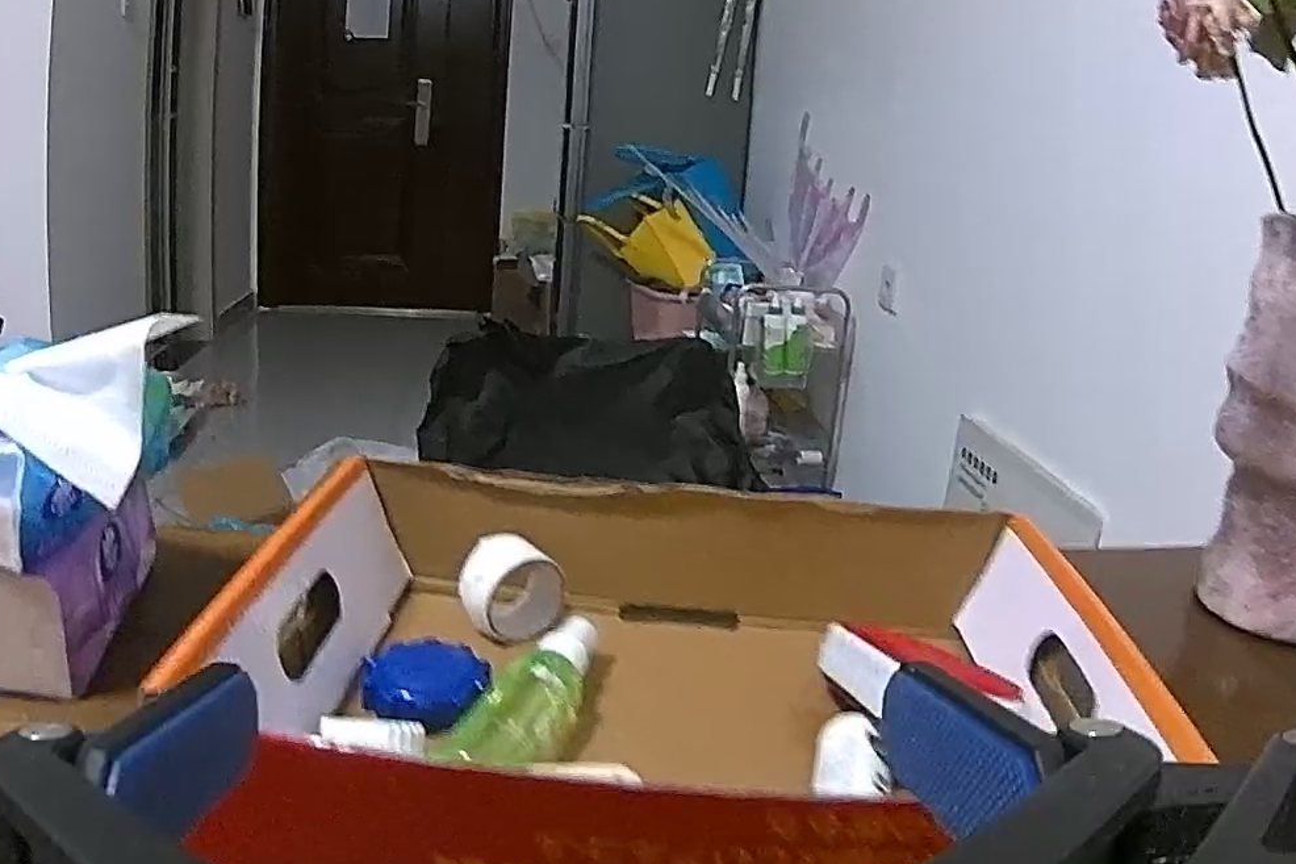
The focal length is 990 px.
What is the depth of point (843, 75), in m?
2.087
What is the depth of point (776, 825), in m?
0.250
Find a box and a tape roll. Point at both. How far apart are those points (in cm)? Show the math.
Box: at (711, 593), depth ≈ 48.2 cm
Tape roll: at (508, 581), depth ≈ 46.2 cm
Difference in the image plane ≈ 10.0 cm
Depth difference = 48.2 - 46.2 = 2.0 cm
Total distance = √(difference in the image plane² + depth difference²) = √(10.0² + 2.0²) = 10.2 cm
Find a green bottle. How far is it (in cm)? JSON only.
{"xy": [522, 723], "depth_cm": 35.2}
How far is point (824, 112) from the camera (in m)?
2.228
